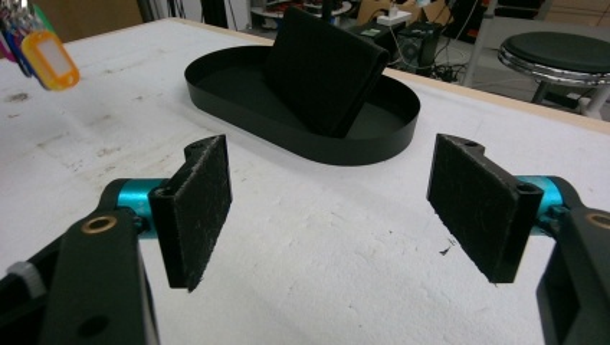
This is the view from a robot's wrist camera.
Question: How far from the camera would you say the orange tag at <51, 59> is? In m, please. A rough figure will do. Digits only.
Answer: 0.25

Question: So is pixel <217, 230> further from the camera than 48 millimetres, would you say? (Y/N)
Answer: Y

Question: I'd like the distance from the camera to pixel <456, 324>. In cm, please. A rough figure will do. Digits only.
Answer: 18

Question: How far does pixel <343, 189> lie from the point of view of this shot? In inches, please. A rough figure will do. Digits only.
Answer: 10

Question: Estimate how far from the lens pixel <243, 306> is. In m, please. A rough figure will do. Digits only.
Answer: 0.19

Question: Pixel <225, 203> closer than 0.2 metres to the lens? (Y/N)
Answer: Y

